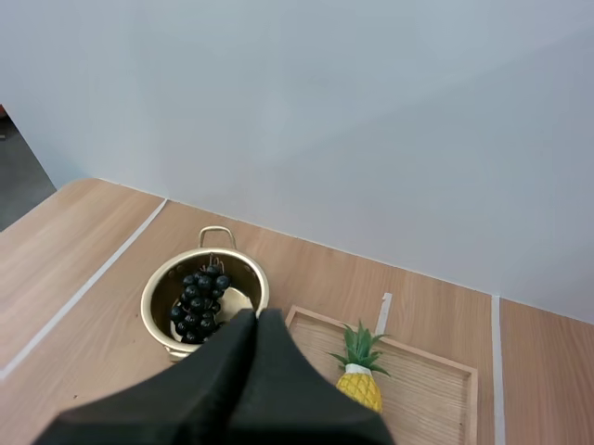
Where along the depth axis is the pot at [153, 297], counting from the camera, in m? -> About 0.471 m from the camera.
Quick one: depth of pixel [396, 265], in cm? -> About 60.5 cm.
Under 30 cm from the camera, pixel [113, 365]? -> No
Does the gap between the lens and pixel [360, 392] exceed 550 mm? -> No
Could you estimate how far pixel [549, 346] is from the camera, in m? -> I'd say 0.515 m.
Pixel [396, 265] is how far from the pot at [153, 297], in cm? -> ~38.0 cm
